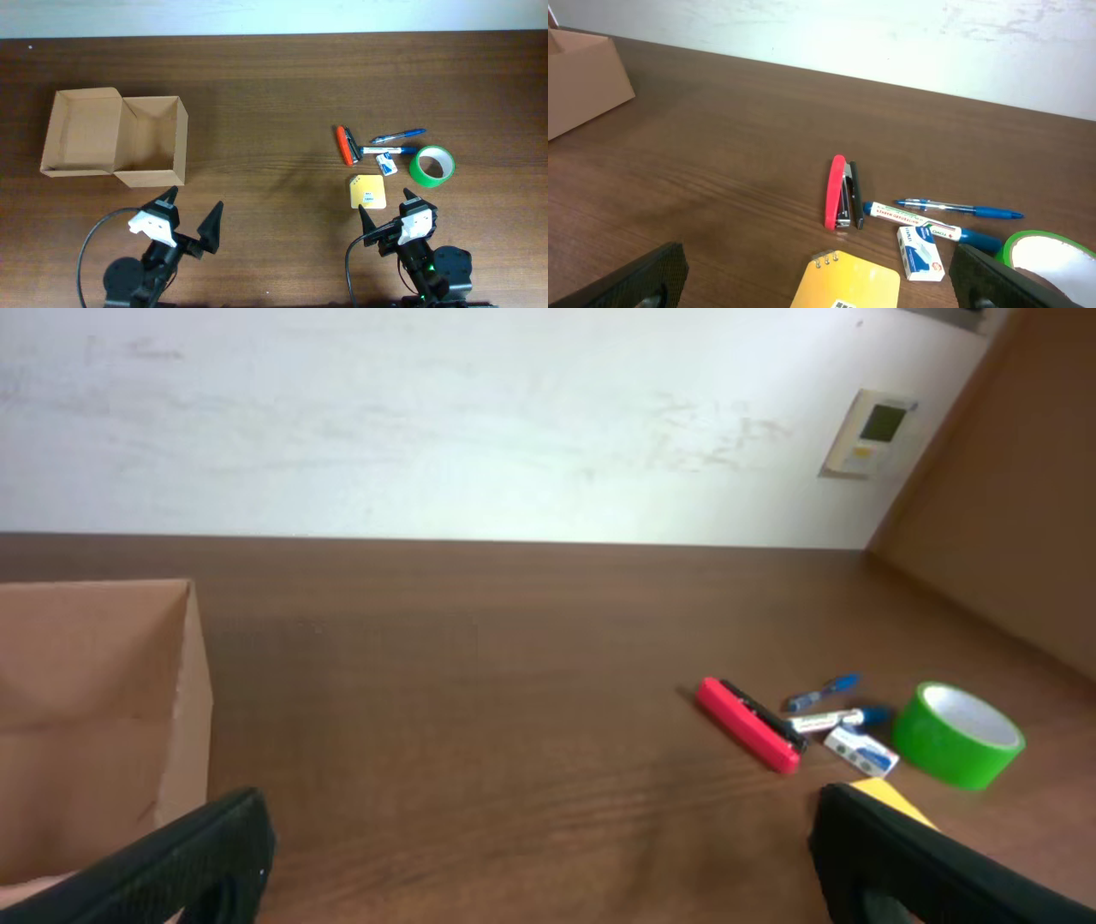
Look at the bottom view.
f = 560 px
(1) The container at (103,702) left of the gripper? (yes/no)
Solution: Yes
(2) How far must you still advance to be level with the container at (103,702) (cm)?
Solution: Close to 21.1 cm.
